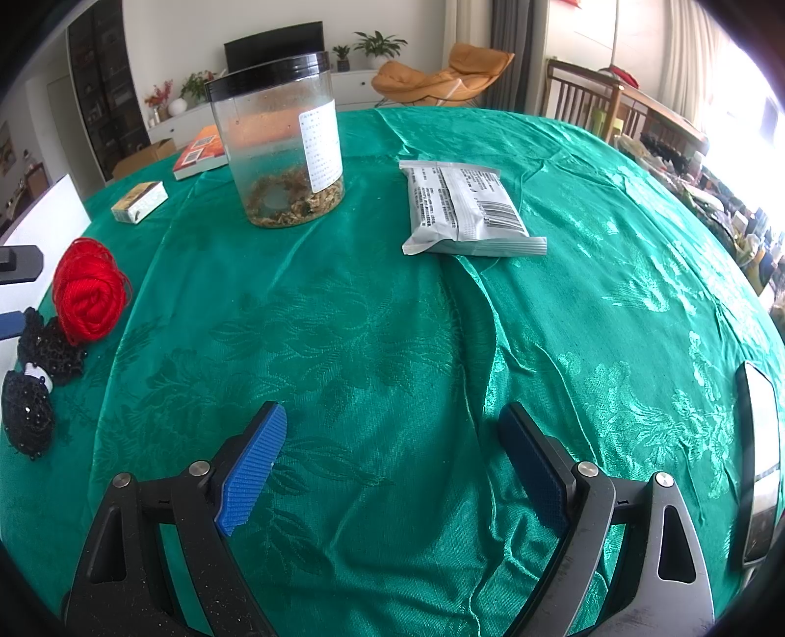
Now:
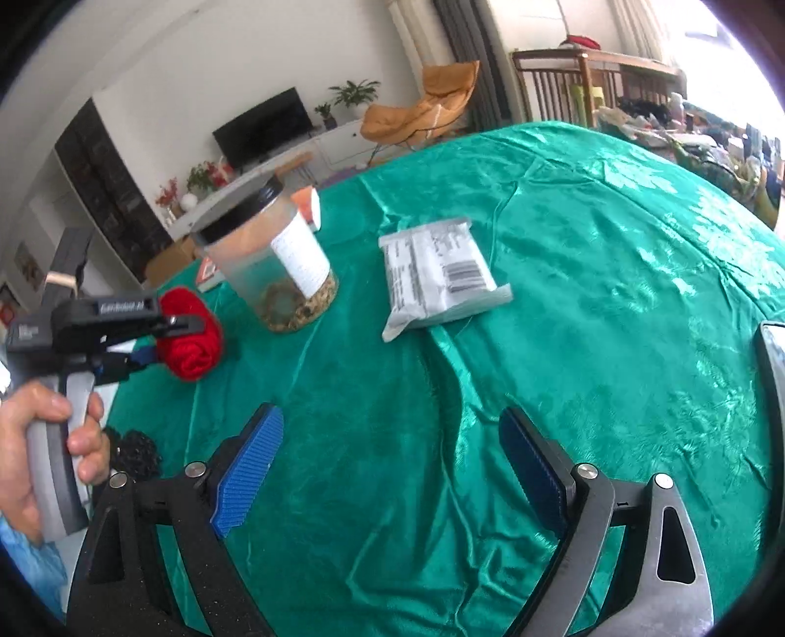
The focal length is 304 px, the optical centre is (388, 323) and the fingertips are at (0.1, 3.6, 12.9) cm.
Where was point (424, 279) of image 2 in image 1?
[459, 205]
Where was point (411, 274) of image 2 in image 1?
[442, 198]
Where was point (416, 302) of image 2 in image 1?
[449, 223]
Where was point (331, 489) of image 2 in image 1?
[312, 421]
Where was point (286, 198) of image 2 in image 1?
[326, 80]
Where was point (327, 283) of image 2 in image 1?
[336, 186]
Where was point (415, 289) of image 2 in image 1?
[447, 212]
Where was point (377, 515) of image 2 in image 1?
[374, 463]
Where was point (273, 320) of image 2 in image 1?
[259, 213]
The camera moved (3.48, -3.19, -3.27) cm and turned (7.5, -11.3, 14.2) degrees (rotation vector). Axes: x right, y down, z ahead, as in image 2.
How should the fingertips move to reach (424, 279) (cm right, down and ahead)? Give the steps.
Match in image 1: (459, 205)
Lens distortion: small
Without the rotation = (459, 205) rotated by (-7.5, 11.3, -14.2) degrees = (493, 222)
Parallax in x = 493 - 424 = 69 px
Pixels from centre = 493 - 388 = 105 px
Depth = (focal length * move right - pixels from centre * move ahead) / parallax = (304 * 3.48 - 105 * (-3.27)) / 69 = (1057.92 - (-343.35)) / 69 = 1401.27 / 69 = 20.3 cm
Right of the camera = (x - centre x) * depth / focal length = (424 - 388) * 20.3 / 304 = 2.4 cm
Down from the camera = (y - centre y) * depth / focal length = (279 - 323) * 20.3 / 304 = -2.9 cm
Offset = (right, down, depth) - fingertips = (2.4, -2.9, 20.3) - (0.1, 3.6, 12.9) = (2.3, -6.5, 7.4) cm
Between the fingers? no
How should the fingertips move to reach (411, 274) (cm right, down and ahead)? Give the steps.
Match in image 1: (442, 198)
Lens distortion: small
Without the rotation = (442, 198) rotated by (-7.5, 11.3, -14.2) degrees = (474, 221)
Parallax in x = 474 - 411 = 63 px
Pixels from centre = 474 - 388 = 86 px
Depth = (focal length * move right - pixels from centre * move ahead) / parallax = (304 * 3.48 - 86 * (-3.27)) / 63 = (1057.92 - (-281.22)) / 63 = 1339.14 / 63 = 21.3 cm
Right of the camera = (x - centre x) * depth / focal length = (411 - 388) * 21.3 / 304 = 1.6 cm
Down from the camera = (y - centre y) * depth / focal length = (274 - 323) * 21.3 / 304 = -3.4 cm
Offset = (right, down, depth) - fingertips = (1.6, -3.4, 21.3) - (0.1, 3.6, 12.9) = (1.5, -7.0, 8.4) cm
Between the fingers? no
